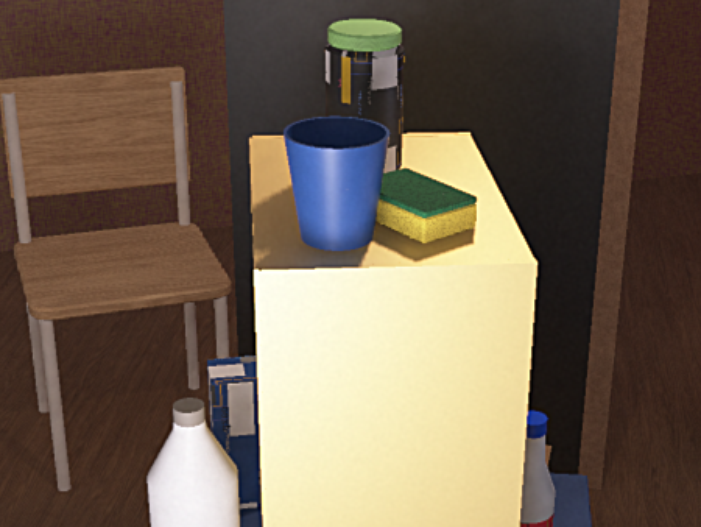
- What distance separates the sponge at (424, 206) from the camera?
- 113 centimeters.
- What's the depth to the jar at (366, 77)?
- 123 centimeters.
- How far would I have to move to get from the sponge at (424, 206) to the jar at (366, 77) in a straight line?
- 17 centimeters.
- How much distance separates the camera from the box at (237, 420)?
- 161 centimeters.
